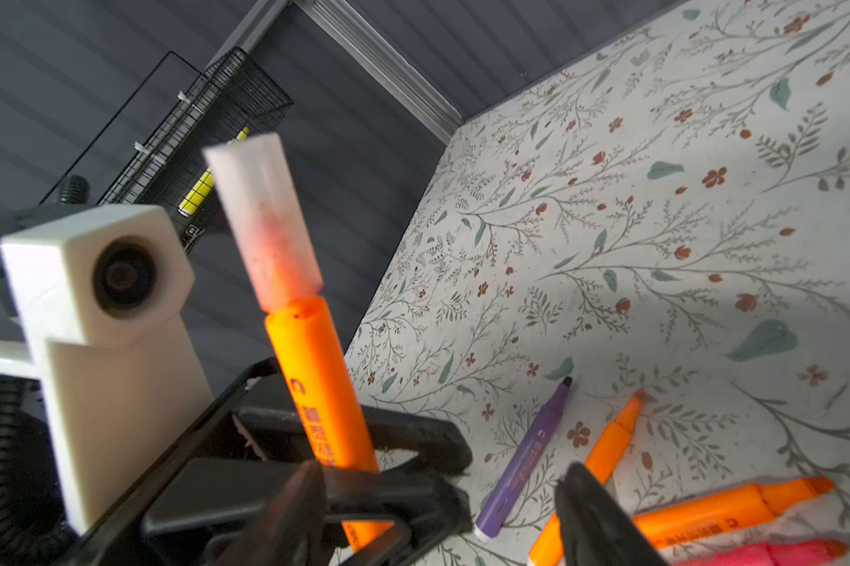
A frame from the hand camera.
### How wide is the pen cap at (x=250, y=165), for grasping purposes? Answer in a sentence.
A grasp on the pen cap at (x=250, y=165) requires a jaw opening of about 15 mm.

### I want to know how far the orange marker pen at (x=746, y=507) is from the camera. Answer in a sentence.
The orange marker pen at (x=746, y=507) sits 181 mm from the camera.

